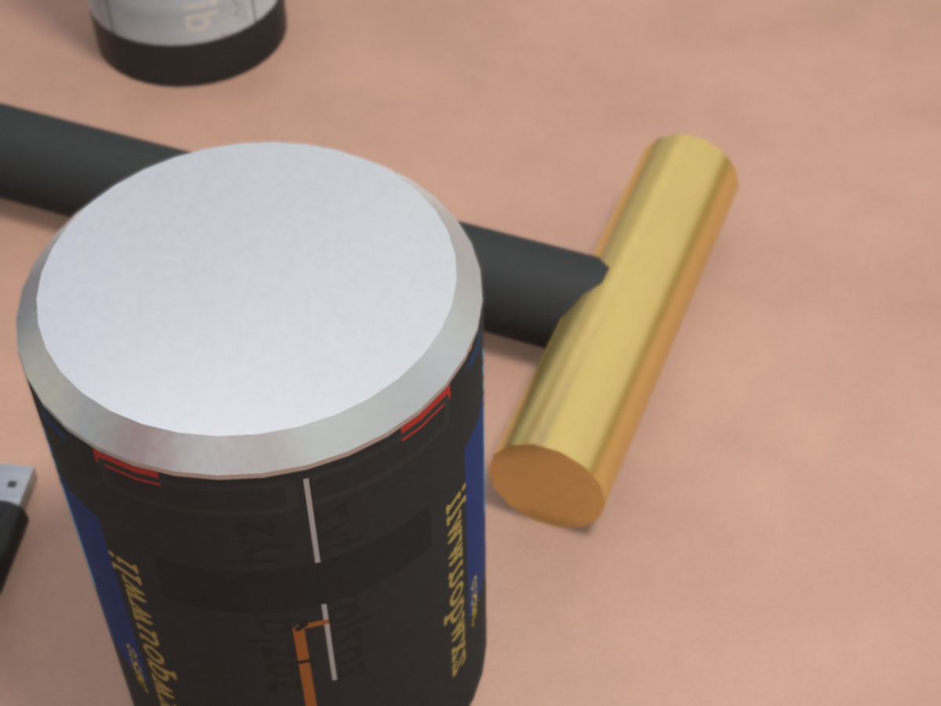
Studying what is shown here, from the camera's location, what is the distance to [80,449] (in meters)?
0.235

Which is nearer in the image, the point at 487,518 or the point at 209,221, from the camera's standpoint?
the point at 209,221

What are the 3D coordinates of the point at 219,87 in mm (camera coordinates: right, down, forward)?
(-73, -78, 461)

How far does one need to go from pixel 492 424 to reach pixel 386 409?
0.462 feet

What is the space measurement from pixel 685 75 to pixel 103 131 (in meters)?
0.169

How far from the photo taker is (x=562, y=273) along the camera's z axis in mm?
369

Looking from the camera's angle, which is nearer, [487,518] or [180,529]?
[180,529]

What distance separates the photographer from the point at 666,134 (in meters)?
0.443

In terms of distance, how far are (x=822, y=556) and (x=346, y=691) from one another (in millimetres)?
122

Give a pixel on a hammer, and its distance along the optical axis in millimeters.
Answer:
(526, 293), 370 millimeters

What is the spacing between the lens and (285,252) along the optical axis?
0.252 metres

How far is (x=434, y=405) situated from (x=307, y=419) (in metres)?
0.021

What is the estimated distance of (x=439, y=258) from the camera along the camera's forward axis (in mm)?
251

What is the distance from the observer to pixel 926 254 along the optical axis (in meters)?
0.409

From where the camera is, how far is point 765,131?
0.444 m

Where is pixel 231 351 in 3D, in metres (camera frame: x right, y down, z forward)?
(-0.036, 0.000, 0.237)

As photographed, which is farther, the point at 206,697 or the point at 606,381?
the point at 606,381

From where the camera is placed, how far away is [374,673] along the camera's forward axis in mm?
273
